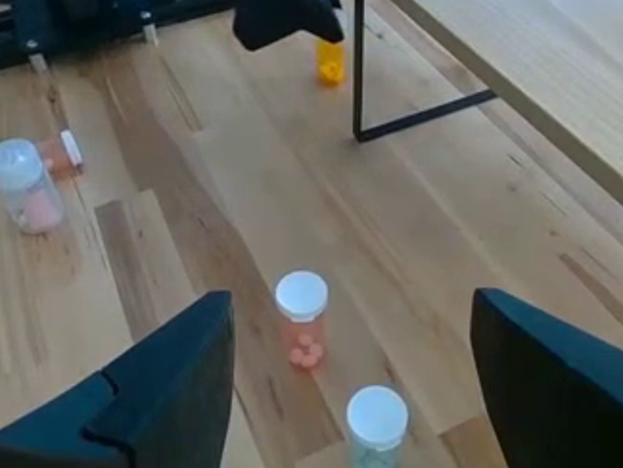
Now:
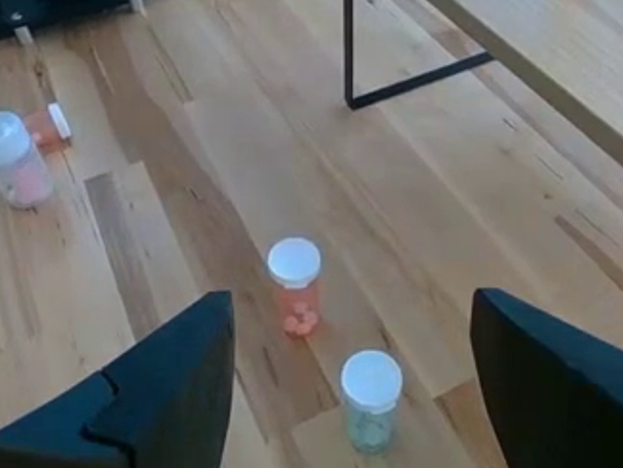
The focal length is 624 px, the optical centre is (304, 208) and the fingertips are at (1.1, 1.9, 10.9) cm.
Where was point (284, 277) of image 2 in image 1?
[291, 310]
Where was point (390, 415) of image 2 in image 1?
[394, 452]
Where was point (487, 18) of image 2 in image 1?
[494, 59]
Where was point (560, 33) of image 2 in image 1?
[564, 74]
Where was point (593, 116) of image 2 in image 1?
[594, 155]
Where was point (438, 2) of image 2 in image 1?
[446, 43]
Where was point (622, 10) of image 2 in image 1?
out of view
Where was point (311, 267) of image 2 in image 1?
[318, 300]
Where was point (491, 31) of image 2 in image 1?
[498, 73]
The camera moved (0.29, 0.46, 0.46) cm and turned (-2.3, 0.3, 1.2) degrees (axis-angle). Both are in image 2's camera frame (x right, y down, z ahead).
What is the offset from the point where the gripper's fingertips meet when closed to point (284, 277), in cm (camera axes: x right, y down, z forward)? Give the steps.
Same point in image 1: (291, 310)
Lens distortion: small
With the camera's turn undone = (291, 310) rotated by (2.3, -0.3, -1.2) degrees = (290, 285)
Disparity in y = 285 - 277 = 8 px, too small to triangulate
Depth by eye ~ 30.7 cm
Right of the camera = (x - centre x) * depth / focal length = (284 - 304) * 30.7 / 624 = -1.0 cm
Down from the camera = (y - centre y) * depth / focal length = (277 - 208) * 30.7 / 624 = 3.4 cm
Offset = (right, down, depth) - fingertips = (-1.0, 3.4, 30.7) - (1.1, 1.9, 10.9) = (-2.1, 1.5, 19.8) cm
Between the fingers? no
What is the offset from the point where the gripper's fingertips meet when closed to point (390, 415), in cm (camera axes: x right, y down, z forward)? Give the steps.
Same point in image 1: (394, 452)
Lens distortion: small
With the camera's turn undone = (394, 452) rotated by (2.3, -0.3, -1.2) degrees = (394, 422)
Disparity in y = 422 - 415 = 7 px, too small to triangulate
Depth by eye ~ 27.7 cm
Right of the camera = (x - centre x) * depth / focal length = (390 - 304) * 27.7 / 624 = 3.8 cm
Down from the camera = (y - centre y) * depth / focal length = (415 - 208) * 27.7 / 624 = 9.2 cm
Offset = (right, down, depth) - fingertips = (3.8, 9.2, 27.7) - (1.1, 1.9, 10.9) = (2.7, 7.3, 16.8) cm
Between the fingers? no
